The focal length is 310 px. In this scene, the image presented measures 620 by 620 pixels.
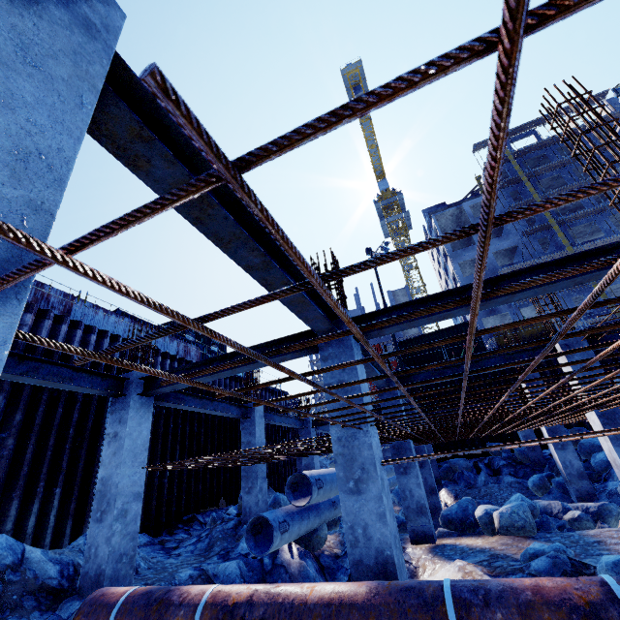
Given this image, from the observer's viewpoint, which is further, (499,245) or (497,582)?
(499,245)

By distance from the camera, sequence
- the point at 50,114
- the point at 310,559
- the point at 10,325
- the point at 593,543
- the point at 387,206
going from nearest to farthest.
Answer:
the point at 10,325
the point at 50,114
the point at 593,543
the point at 310,559
the point at 387,206

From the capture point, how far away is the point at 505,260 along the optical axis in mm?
41312

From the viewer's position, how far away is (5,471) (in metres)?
8.04

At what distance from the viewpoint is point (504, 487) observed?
45.5 feet

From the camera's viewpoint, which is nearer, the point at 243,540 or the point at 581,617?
the point at 581,617

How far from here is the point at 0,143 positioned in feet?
3.25

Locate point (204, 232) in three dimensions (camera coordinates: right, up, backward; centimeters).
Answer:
(-93, 69, -274)

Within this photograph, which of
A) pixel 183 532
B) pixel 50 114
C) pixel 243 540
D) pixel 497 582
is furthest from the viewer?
pixel 183 532

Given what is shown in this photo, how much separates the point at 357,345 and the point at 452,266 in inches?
1533

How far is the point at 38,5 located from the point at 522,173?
48.6 m

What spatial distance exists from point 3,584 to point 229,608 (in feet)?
15.5

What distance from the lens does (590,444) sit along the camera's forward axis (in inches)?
561

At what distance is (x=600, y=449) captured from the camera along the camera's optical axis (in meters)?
13.9

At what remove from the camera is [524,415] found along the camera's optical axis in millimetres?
6168

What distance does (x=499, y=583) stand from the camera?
9.07 feet

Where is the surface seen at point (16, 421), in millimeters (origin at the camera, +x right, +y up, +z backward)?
(-8035, -3068, -8500)

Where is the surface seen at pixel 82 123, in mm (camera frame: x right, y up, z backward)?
(-965, 792, -1316)

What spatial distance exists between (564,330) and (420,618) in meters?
2.84

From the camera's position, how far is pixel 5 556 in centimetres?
545

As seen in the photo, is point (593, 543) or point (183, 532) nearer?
point (593, 543)

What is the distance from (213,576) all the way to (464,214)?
48678 mm

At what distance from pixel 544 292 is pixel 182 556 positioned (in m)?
11.2
